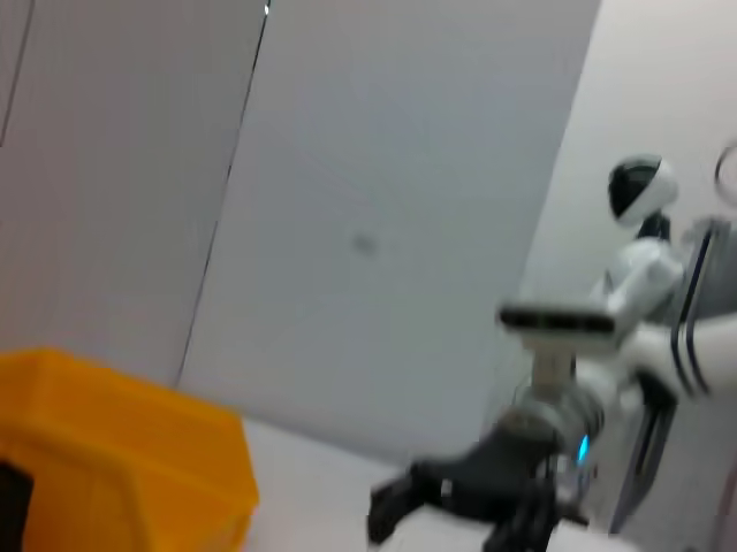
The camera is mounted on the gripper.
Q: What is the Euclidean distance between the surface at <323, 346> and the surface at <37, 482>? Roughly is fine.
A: 20 inches
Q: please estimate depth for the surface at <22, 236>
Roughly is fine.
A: 23 inches
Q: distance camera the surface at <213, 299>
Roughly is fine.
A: 37 inches
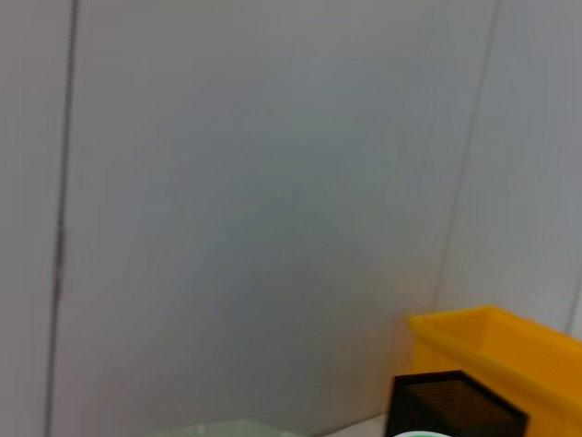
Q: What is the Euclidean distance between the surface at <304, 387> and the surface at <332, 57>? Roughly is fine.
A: 11 inches
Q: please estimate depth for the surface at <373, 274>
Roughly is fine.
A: 21 inches
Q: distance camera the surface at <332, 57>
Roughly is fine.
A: 17 inches
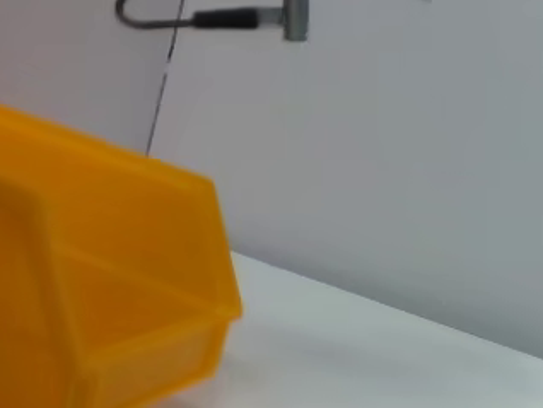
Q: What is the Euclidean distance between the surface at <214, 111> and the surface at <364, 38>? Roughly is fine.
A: 6 inches
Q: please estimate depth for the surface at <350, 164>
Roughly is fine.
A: 36 inches
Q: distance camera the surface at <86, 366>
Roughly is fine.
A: 16 inches
